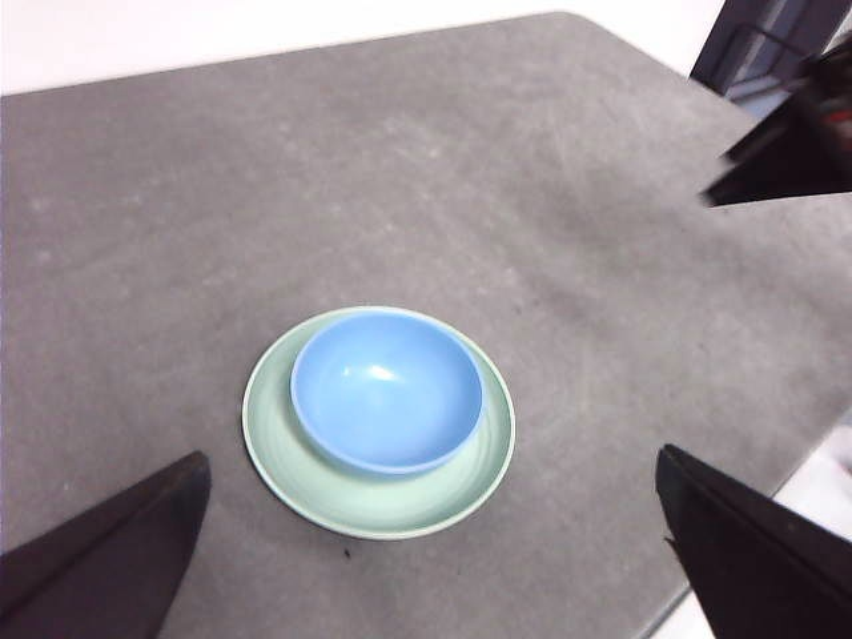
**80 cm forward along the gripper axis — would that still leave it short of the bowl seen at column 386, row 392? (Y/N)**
N.

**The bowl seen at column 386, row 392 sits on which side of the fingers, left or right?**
Left.

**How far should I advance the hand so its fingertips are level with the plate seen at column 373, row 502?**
0.242 m.

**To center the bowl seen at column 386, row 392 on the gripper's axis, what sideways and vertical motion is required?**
Left 0.041 m / down 0.154 m.

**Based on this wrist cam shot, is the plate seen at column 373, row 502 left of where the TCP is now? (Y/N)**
Y.

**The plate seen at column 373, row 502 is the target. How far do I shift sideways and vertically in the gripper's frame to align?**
Left 0.044 m / down 0.193 m.

